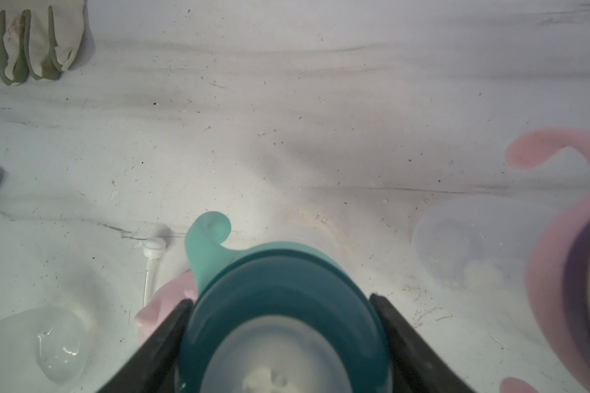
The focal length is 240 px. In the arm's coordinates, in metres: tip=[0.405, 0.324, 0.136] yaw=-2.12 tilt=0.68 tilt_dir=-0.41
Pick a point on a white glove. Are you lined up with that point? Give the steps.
White glove: at (28, 23)
Going straight down, the gripper lands at: (282, 311)
Error right in the image ≈ -0.314 m
Error up in the image ≈ 0.250 m
Image right, in the arm's axes = (cos(yaw), sin(yaw)) = (cos(-2.12), sin(-2.12)) = (-0.522, -0.853)
Image up, in the arm's axes = (-sin(yaw), cos(yaw)) = (0.853, -0.522)
Move = error right × image right + error up × image up = -0.314 × (-0.522, -0.853) + 0.250 × (0.853, -0.522) = (0.377, 0.137) m
New position = tip + move = (0.405, 0.324) + (0.377, 0.137) = (0.782, 0.461) m
Distance to move = √(0.377² + 0.137²) = 0.401 m
Lined up (within 0.02 m)? 0.401 ≥ 0.02, so no
